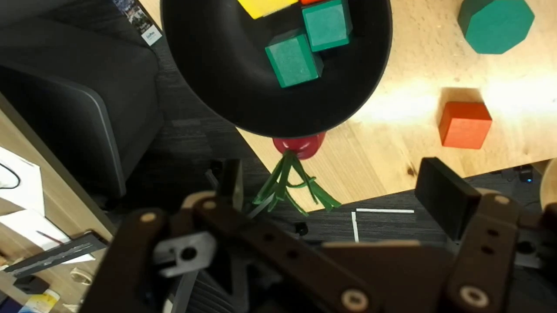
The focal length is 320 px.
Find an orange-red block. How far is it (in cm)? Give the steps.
Pixel: (465, 125)
Edge pixels: (463, 148), (466, 102)
Size in pixels = √((466 - 463)² + (148 - 102)²) = 46 px
Real size ≈ 4.3 cm
Depth = focal length · real size / size in pixels = 320 · 4.3 / 46 = 29.9 cm
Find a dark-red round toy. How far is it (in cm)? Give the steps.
Pixel: (300, 147)
Edge pixels: (277, 150), (320, 145)
Size in pixels = √((320 - 277)² + (150 - 145)²) = 43 px
Real size ≈ 4.4 cm
Depth = focal length · real size / size in pixels = 320 · 4.4 / 43 = 32.7 cm
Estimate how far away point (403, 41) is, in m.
0.281
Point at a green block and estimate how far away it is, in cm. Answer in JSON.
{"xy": [498, 26], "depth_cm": 23.3}
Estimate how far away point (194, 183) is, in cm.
180.9
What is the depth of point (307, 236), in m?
1.954
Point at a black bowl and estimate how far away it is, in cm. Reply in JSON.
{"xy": [217, 73], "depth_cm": 29.7}
